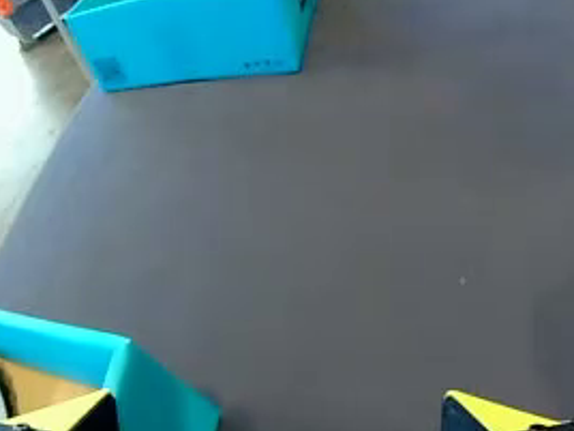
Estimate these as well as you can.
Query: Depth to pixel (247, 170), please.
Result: 46.9 centimeters
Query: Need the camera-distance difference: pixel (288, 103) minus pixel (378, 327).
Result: 18.2 centimeters
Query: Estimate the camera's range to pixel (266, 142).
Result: 48.9 centimeters
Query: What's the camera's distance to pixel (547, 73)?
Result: 48.2 centimeters
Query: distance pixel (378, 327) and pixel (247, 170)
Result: 21.6 centimeters
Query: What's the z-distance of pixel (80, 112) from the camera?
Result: 61.3 centimeters
